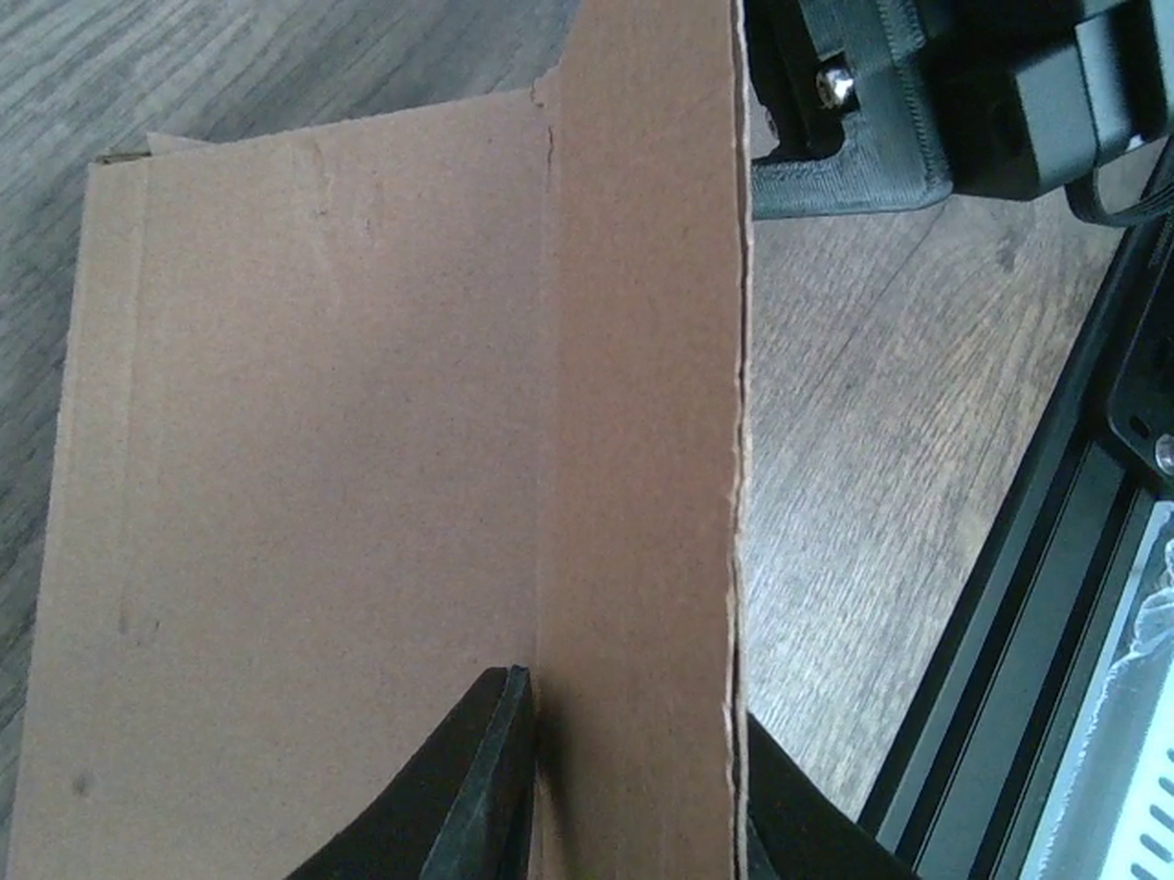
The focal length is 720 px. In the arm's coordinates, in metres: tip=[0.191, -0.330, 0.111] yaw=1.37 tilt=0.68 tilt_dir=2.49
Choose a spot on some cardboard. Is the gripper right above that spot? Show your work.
Cardboard: pixel (400, 426)
Spot straight below the gripper: (598, 707)
Error right in the picture ≈ -0.025 m
Error up in the picture ≈ 0.041 m
Picture right, in the arm's axes = (cos(yaw), sin(yaw)) = (cos(1.37), sin(1.37)) = (0.199, 0.980)
Picture up, in the arm's axes = (-sin(yaw), cos(yaw)) = (-0.980, 0.199)
Move = error right · picture right + error up · picture up = -0.025 · (0.199, 0.980) + 0.041 · (-0.980, 0.199) = (-0.045, -0.016) m
Goal = tip + move = (0.191, -0.330) + (-0.045, -0.016) = (0.146, -0.346) m
Distance to move = √((-0.045)² + (-0.016)²) = 0.048 m
Lined up (within 0.02 m)? 0.048 ≥ 0.02, so no
